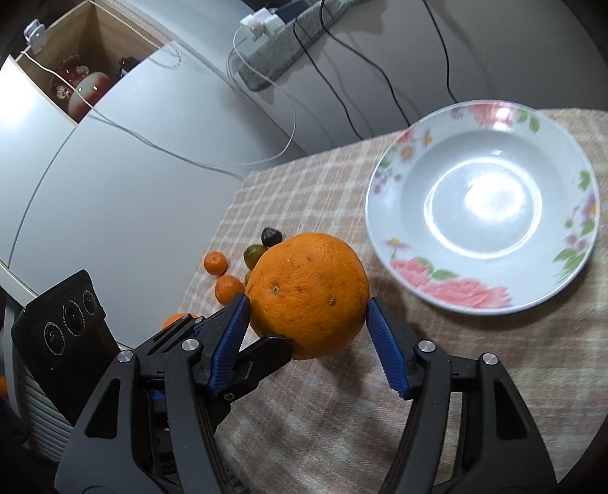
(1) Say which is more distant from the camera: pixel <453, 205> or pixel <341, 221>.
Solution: Pixel <341, 221>, it's more distant.
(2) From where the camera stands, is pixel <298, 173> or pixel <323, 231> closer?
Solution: Pixel <323, 231> is nearer the lens.
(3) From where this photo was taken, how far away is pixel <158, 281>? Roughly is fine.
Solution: Maybe 383 millimeters.
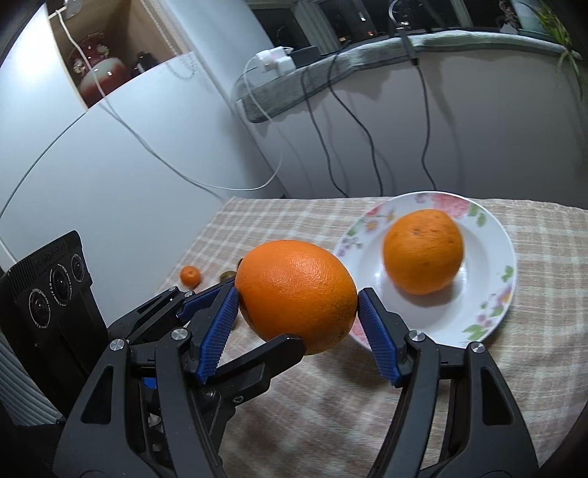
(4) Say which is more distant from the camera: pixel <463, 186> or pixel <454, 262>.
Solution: Pixel <463, 186>, it's more distant.
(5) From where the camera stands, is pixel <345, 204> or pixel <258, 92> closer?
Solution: Pixel <345, 204> is nearer the lens.
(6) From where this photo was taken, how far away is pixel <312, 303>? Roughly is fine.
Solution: Maybe 98 millimeters.
